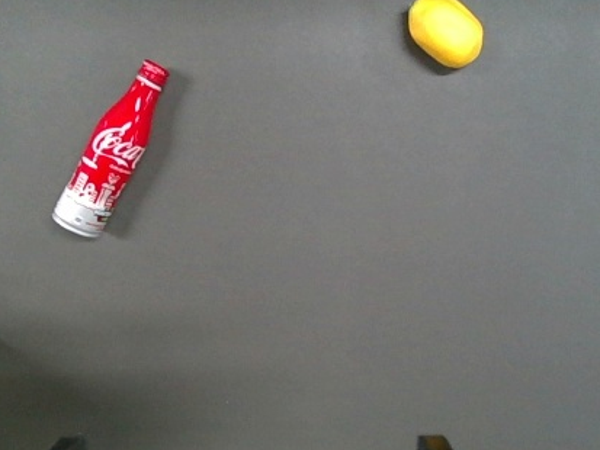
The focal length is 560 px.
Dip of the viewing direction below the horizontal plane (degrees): 82 degrees
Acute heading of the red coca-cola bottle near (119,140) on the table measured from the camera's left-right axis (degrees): 59 degrees
